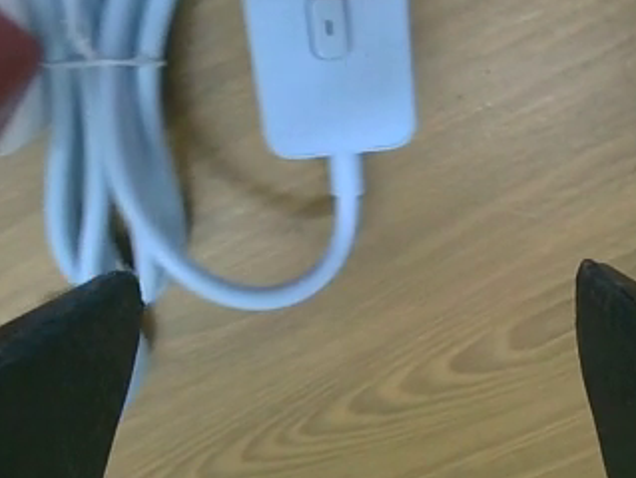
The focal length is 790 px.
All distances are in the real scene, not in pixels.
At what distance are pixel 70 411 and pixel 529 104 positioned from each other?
18.1cm

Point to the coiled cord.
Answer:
(90, 0)

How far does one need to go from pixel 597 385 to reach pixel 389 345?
0.16 meters

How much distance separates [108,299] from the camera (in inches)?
5.53

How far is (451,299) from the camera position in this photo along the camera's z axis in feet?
0.94

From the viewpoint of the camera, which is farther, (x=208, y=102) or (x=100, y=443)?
(x=208, y=102)

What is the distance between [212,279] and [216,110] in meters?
0.06

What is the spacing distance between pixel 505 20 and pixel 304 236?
0.323 feet

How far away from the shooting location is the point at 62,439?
0.12m

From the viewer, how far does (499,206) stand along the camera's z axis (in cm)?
26.9

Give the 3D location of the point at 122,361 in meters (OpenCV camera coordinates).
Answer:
(-0.035, 0.022, 0.148)

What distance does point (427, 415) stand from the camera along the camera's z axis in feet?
1.01

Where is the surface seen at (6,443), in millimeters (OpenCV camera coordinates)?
(-39, 26, 105)

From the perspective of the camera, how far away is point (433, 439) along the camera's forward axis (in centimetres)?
31.3

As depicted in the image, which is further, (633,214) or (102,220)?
(633,214)

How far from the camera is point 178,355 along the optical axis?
0.29 m

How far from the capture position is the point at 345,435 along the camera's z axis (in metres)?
0.31

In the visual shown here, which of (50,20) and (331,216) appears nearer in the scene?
(50,20)

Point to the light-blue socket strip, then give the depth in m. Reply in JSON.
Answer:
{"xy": [339, 80], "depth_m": 0.221}
